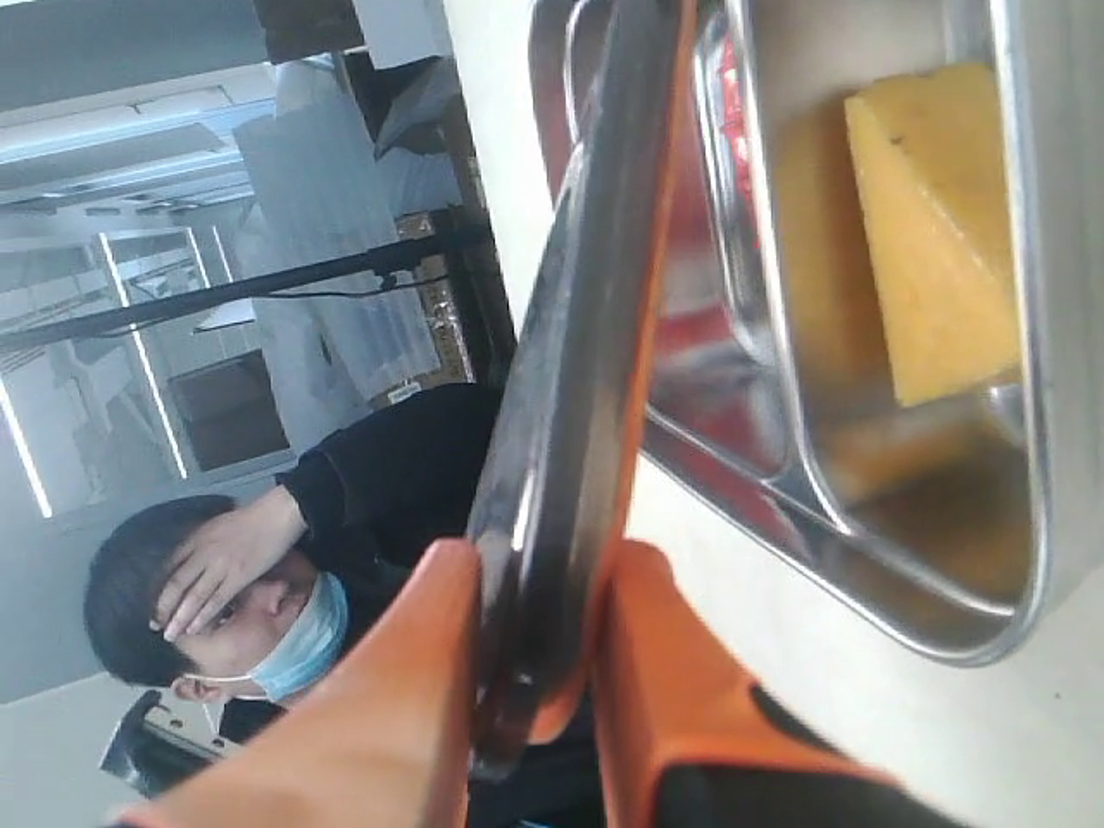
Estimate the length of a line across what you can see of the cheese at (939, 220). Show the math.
True span ~ 6.5 cm
Opposite edges: (915, 77), (967, 388)
Span in the image = sqrt((967 - 915)**2 + (388 - 77)**2) = 315 px
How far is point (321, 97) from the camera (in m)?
1.982
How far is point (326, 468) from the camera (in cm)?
87.2
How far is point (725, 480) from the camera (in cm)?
23.3
